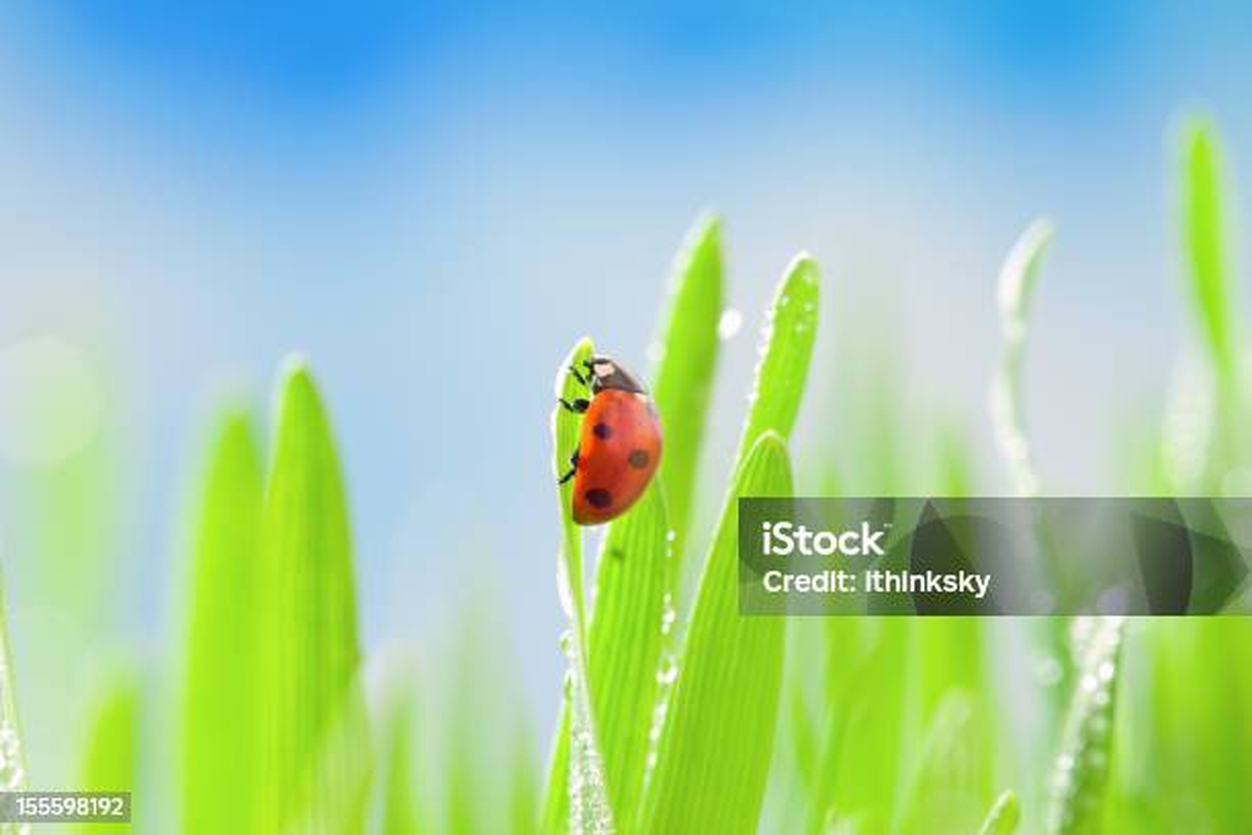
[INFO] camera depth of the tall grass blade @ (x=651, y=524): 9 centimetres.
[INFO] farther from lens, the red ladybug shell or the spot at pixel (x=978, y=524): The spot at pixel (x=978, y=524).
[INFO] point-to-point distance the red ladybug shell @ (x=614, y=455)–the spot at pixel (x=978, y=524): 4 centimetres.
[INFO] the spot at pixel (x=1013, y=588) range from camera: 12 centimetres.
